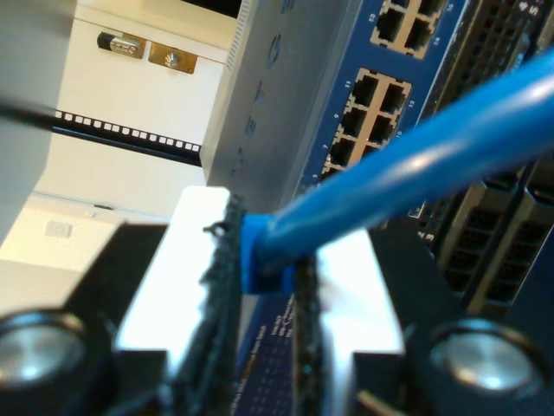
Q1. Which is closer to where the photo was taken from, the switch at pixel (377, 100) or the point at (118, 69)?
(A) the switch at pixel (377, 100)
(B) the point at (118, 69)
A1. A

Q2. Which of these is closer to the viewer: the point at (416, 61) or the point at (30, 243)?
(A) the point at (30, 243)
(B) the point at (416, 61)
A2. B

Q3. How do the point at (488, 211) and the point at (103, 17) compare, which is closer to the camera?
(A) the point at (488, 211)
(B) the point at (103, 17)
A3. A

